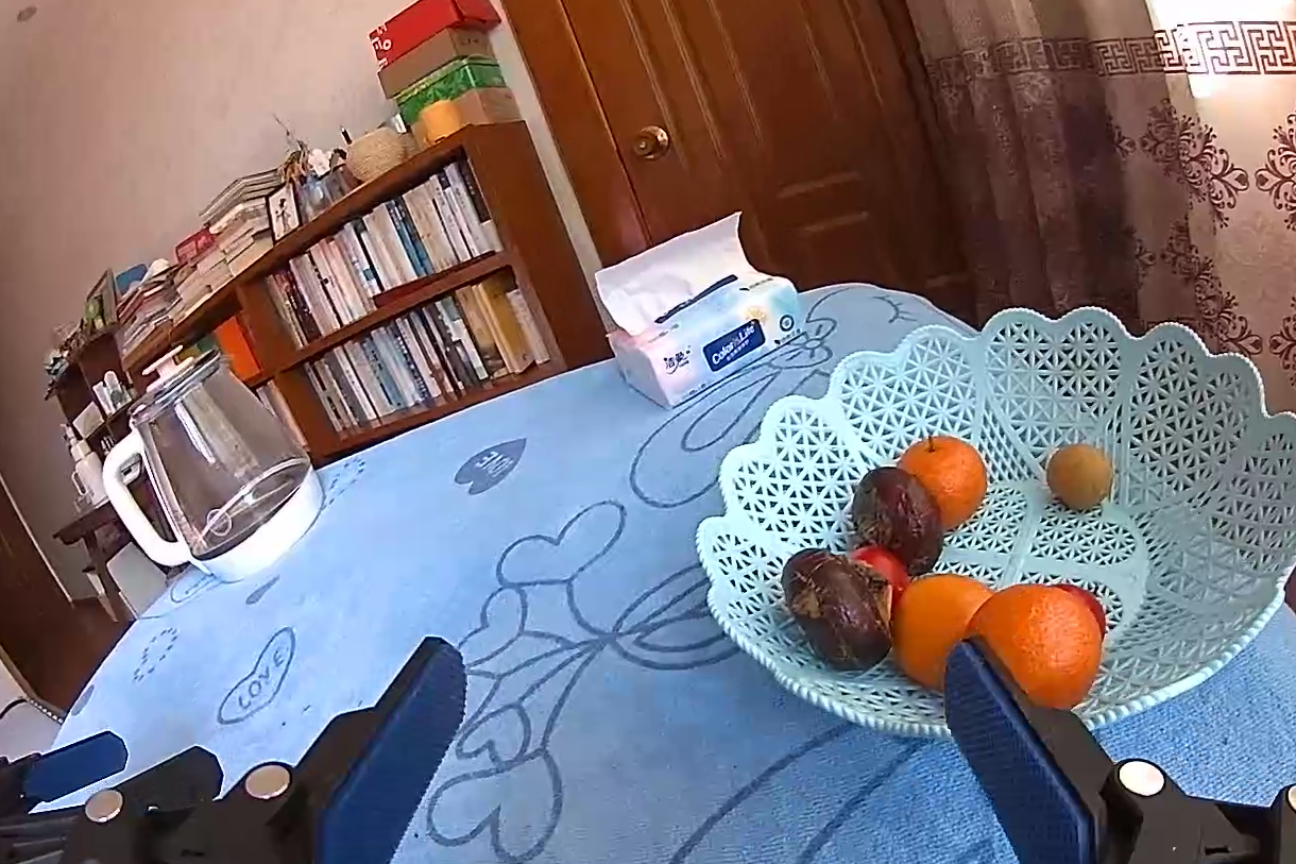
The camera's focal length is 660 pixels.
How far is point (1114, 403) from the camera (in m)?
0.241
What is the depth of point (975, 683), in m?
0.097
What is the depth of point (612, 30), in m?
1.137
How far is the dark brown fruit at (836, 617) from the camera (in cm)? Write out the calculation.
Real size ≈ 3.3 cm
Opposite edges: (835, 666), (838, 554)
Apparent size = √((838 - 835)² + (666 - 554)²) = 112 px
Distance = focal length × real size / apparent size = 660 × 3.3 / 112 = 19.4 cm
